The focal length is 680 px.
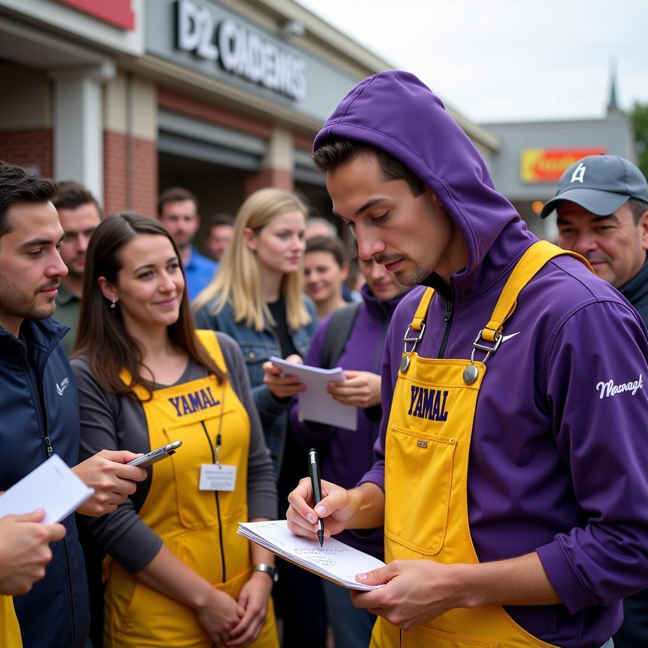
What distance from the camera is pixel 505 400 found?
163cm

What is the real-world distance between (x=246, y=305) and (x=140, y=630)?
1934mm

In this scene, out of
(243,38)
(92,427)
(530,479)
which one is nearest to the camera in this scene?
(530,479)

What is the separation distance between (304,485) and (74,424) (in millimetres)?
899

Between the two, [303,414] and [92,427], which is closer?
[92,427]

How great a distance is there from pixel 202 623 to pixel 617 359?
1.87 meters

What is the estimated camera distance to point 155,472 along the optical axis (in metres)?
2.56

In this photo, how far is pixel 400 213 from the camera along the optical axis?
1.77m

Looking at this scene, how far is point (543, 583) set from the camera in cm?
157

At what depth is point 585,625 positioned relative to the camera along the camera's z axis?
166 centimetres

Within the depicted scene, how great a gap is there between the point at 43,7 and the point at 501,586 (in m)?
6.87

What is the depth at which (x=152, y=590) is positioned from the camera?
8.37 ft

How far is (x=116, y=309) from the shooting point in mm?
2961

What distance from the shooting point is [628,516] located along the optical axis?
150 cm

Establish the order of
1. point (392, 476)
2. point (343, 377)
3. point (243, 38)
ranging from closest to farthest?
point (392, 476), point (343, 377), point (243, 38)

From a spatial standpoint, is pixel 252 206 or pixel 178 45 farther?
pixel 178 45

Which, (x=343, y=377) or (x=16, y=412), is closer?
(x=16, y=412)

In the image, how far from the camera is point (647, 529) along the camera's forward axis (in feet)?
4.98

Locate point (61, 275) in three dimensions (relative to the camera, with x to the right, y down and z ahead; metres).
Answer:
(-0.88, -0.16, 2.30)

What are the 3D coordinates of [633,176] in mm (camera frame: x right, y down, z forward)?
(1274, -608, 2809)

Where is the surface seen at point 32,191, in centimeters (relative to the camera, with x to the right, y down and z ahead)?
(-94, -43, 220)

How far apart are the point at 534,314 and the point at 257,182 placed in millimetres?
11593

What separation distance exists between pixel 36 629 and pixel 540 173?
27833 millimetres
